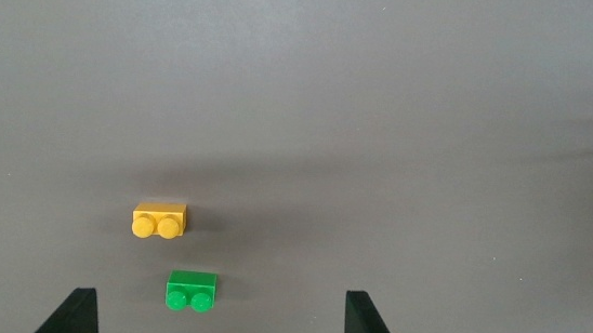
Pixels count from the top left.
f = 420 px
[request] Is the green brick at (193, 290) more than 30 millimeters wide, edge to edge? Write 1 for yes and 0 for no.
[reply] 1
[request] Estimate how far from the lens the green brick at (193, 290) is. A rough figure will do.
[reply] 538 millimeters
